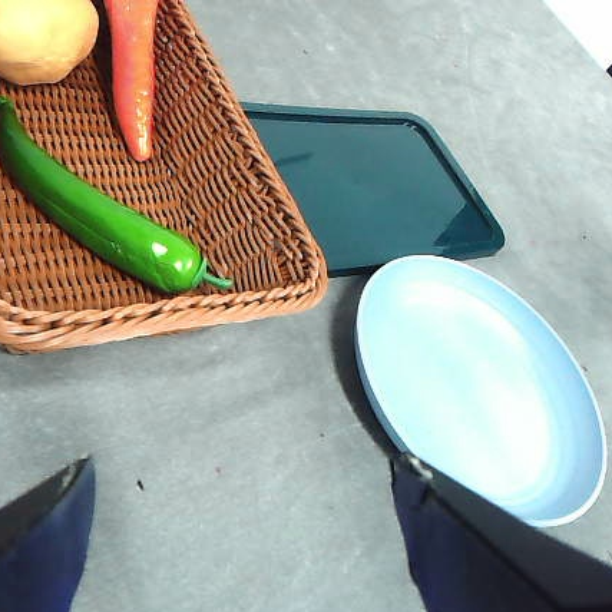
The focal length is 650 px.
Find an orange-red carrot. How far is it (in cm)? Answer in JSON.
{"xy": [134, 73], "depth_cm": 40.2}
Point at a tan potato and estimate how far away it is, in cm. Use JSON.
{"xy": [29, 32], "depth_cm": 36.0}
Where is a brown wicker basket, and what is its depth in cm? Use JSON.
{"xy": [251, 215], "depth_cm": 38.2}
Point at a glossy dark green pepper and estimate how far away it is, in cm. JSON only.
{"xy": [95, 218], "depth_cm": 33.7}
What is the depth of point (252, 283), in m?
0.38
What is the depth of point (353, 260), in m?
0.47
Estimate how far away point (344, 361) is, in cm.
41.4
